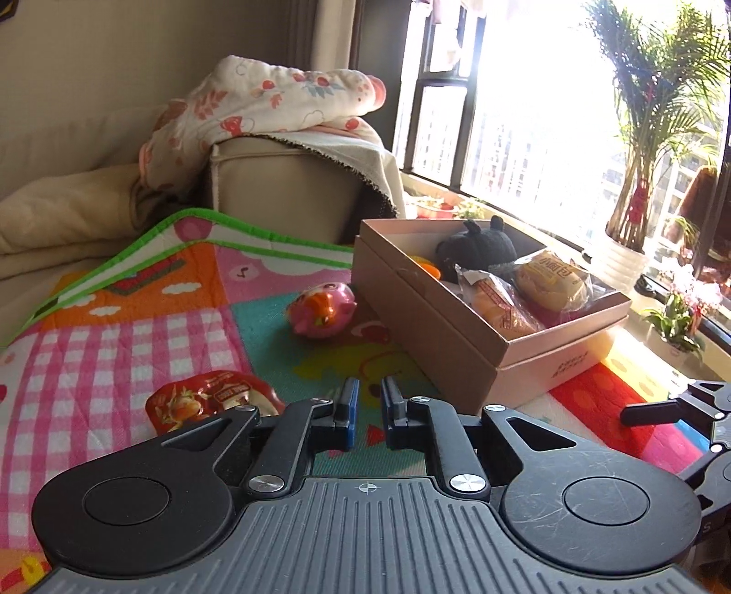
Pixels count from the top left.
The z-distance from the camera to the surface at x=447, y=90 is 2.5m.
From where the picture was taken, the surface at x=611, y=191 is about 1.7m away.
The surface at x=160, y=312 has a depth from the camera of 0.3m.
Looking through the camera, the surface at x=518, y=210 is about 2.3m away.
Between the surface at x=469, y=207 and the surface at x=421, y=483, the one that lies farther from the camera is the surface at x=469, y=207.
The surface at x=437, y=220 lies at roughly 0.3m from the camera.
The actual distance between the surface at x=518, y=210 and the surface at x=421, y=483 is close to 2.6m.
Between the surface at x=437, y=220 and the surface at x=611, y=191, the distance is 2.1m.
